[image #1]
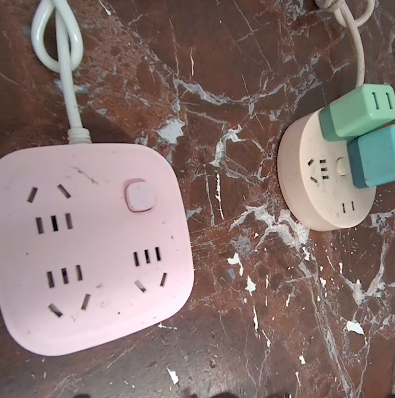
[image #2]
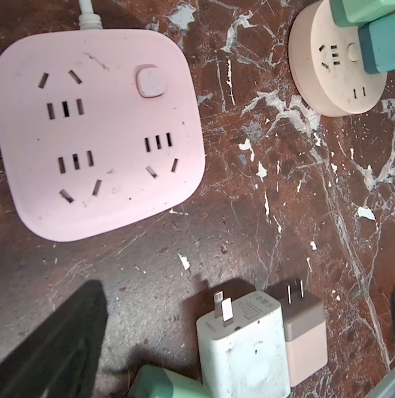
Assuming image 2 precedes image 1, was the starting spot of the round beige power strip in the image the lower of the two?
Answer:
no
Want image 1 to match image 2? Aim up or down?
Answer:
down
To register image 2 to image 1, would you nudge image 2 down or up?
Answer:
down
